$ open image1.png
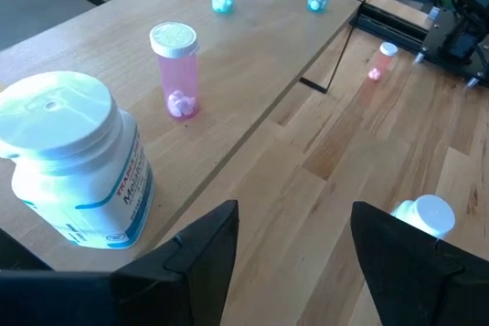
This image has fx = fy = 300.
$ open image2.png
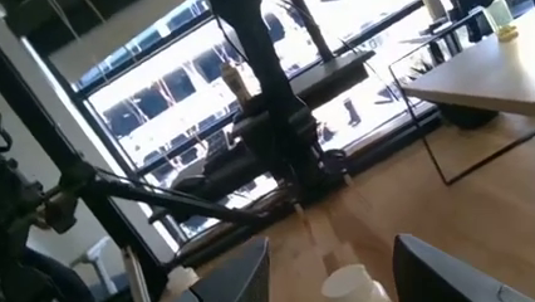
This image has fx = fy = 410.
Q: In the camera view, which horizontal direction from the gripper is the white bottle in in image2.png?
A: Right.
